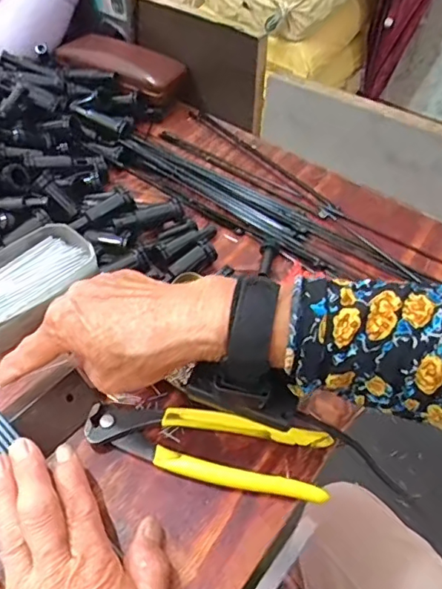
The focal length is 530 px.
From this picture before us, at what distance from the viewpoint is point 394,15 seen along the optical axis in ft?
4.690

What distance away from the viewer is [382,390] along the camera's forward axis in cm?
29.6

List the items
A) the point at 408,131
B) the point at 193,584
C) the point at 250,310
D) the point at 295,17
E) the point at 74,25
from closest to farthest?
1. the point at 250,310
2. the point at 193,584
3. the point at 408,131
4. the point at 74,25
5. the point at 295,17

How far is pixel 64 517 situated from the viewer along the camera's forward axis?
30.6 cm

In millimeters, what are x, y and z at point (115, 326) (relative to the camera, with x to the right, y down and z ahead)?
(-61, 19, 305)

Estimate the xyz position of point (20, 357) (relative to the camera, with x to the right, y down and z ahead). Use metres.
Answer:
(-0.129, 0.041, 0.341)

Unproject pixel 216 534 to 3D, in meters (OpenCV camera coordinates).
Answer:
(-0.003, 0.151, 0.335)

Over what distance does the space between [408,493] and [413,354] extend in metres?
0.939

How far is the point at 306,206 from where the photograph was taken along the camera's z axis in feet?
1.709

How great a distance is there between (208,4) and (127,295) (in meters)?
1.351

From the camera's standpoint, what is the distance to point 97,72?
58.3 centimetres

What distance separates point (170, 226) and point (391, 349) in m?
0.277

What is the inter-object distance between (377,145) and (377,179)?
0.039 metres

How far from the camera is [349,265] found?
47.6 cm

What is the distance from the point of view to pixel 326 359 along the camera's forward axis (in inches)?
11.44

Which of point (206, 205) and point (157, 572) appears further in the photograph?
point (206, 205)

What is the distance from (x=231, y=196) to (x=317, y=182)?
0.293 ft

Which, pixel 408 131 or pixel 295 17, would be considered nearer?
pixel 408 131

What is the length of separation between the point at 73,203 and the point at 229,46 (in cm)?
23.0

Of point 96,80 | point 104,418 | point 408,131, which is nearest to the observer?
point 104,418

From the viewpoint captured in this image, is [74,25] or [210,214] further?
[74,25]

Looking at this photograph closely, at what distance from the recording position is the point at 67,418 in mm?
367

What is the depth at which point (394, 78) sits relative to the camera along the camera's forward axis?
1.622 metres
